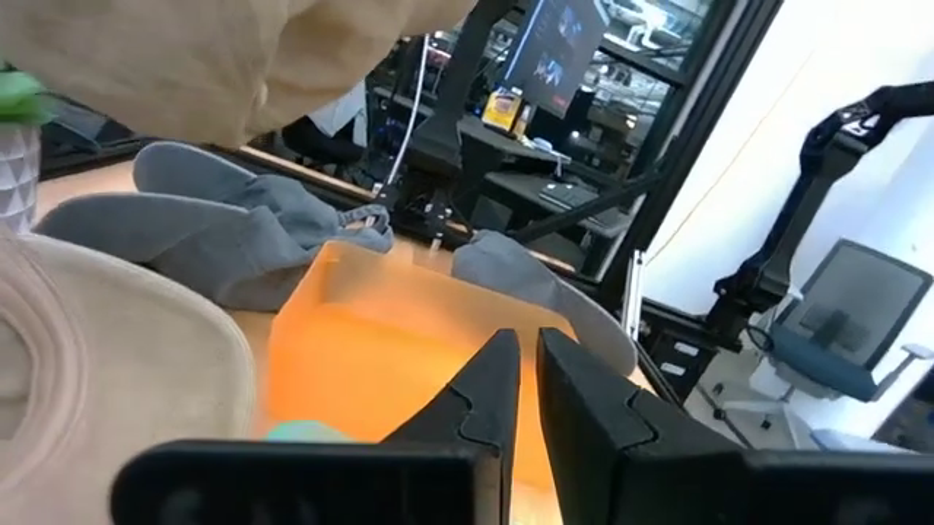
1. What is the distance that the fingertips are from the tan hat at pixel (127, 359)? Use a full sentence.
Right now, the tan hat at pixel (127, 359) is 0.225 metres from the gripper tips.
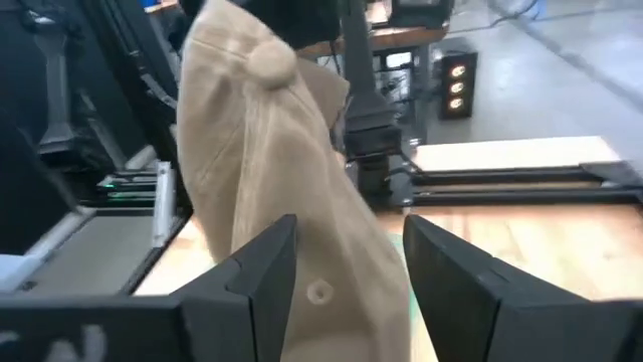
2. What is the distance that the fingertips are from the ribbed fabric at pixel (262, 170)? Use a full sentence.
Right now, the ribbed fabric at pixel (262, 170) is 0.038 metres from the gripper tips.
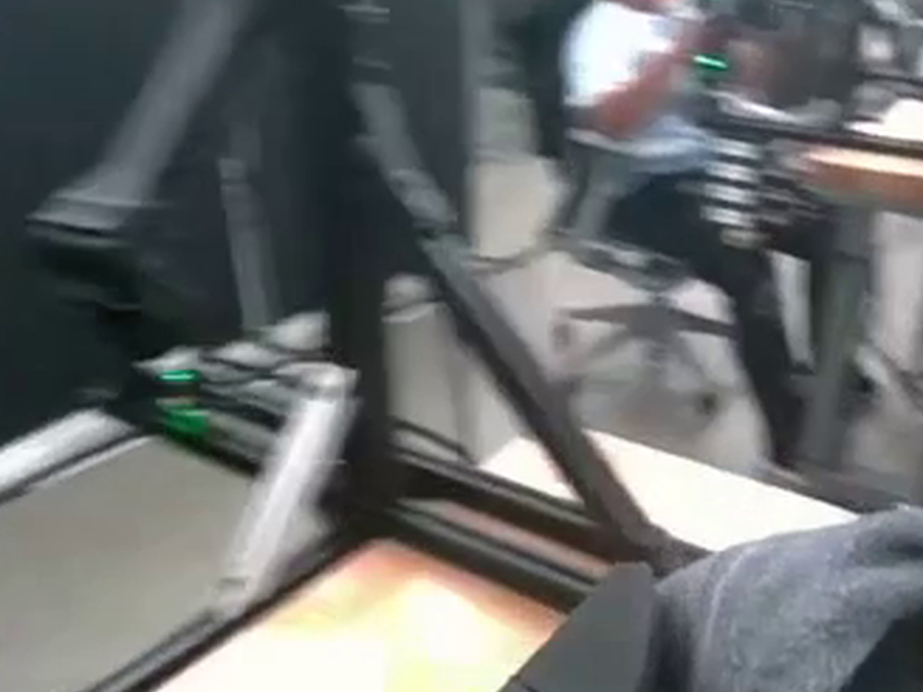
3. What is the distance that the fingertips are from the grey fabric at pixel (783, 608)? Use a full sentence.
Right now, the grey fabric at pixel (783, 608) is 0.026 metres from the gripper tips.
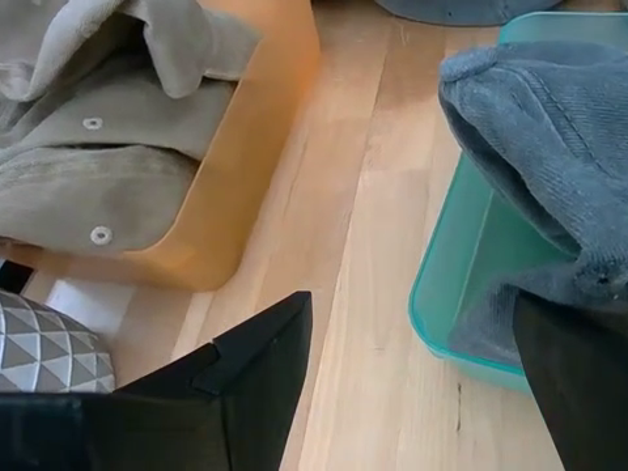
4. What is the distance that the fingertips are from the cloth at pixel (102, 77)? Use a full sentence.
Right now, the cloth at pixel (102, 77) is 0.222 metres from the gripper tips.
